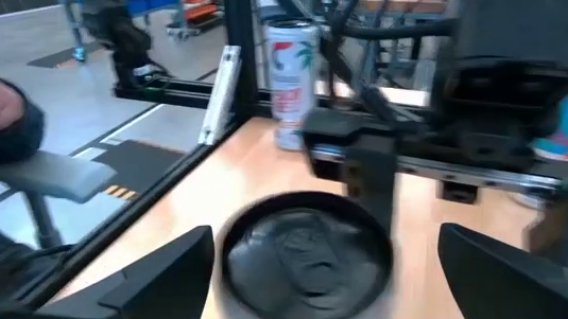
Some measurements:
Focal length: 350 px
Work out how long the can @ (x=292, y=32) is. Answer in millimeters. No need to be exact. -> Roughly 154 millimetres
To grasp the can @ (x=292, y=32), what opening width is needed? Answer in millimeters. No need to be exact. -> Roughly 52 millimetres
